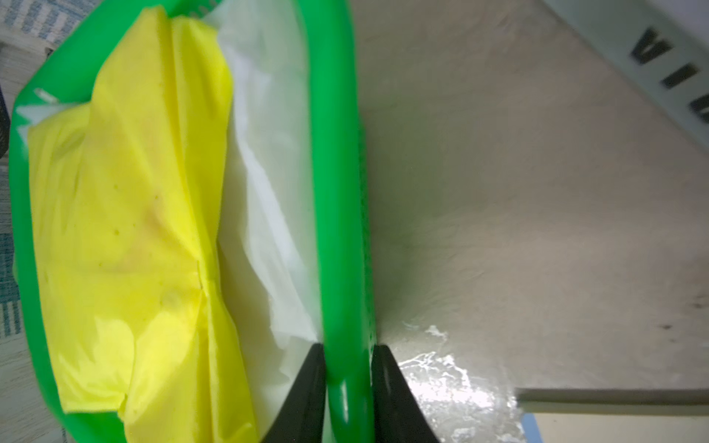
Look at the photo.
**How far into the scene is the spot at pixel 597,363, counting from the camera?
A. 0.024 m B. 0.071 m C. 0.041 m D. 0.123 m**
D

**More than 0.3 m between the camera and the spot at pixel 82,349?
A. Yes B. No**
B

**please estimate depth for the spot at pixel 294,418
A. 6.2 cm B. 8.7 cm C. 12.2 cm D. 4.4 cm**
A

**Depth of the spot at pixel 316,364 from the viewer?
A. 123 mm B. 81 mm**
B

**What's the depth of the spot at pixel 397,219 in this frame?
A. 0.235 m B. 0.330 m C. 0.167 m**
C

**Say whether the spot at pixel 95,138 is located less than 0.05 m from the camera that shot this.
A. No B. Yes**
A

